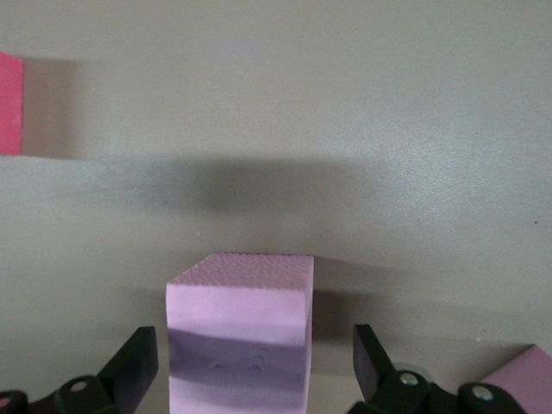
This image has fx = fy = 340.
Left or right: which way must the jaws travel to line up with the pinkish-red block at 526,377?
Right.
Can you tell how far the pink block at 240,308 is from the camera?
Approximately 5.2 in.
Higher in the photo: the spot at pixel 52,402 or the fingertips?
The fingertips.
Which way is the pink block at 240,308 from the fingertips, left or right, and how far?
0.2 in to the left.
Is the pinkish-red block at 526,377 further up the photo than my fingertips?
No.
